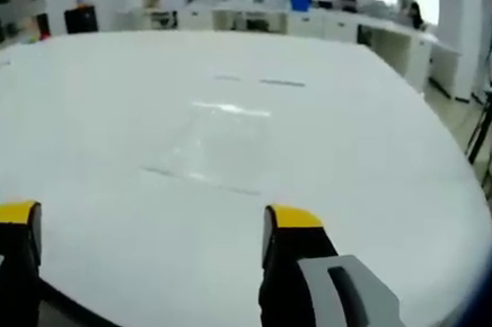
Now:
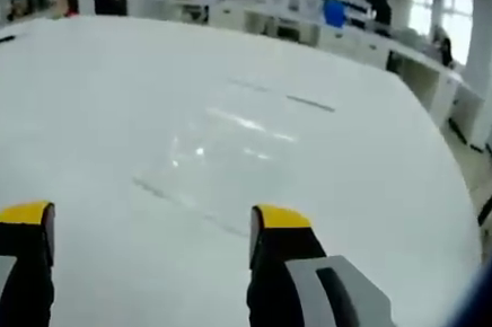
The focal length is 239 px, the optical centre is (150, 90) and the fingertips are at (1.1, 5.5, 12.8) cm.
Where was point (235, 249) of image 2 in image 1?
[239, 207]
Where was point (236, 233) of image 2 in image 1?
[240, 192]
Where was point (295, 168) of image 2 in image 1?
[279, 138]
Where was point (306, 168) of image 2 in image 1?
[289, 137]
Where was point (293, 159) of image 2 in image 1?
[277, 131]
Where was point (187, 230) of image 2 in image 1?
[197, 198]
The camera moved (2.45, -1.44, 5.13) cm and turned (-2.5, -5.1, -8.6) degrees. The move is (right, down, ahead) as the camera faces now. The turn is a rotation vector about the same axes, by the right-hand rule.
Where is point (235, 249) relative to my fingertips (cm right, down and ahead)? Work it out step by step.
In image 1: (239, 207)
Lens distortion: too large to triangulate
Estimated depth ≈ 18.7 cm
Right of the camera ≈ 8.4 cm
Down from the camera ≈ 15.8 cm
Offset = (right, down, depth) - fingertips = (8.4, 15.8, 18.7) - (1.1, 5.5, 12.8) = (7.3, 10.3, 5.9) cm
Would the fingertips close on that exact spot? no
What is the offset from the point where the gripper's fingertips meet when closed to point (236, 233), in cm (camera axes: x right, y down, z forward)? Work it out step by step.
In image 1: (240, 192)
Lens distortion: too large to triangulate
Estimated depth ≈ 20.4 cm
Right of the camera ≈ 8.9 cm
Down from the camera ≈ 14.9 cm
Offset = (right, down, depth) - fingertips = (8.9, 14.9, 20.4) - (1.1, 5.5, 12.8) = (7.8, 9.4, 7.6) cm
Would the fingertips close on that exact spot? no
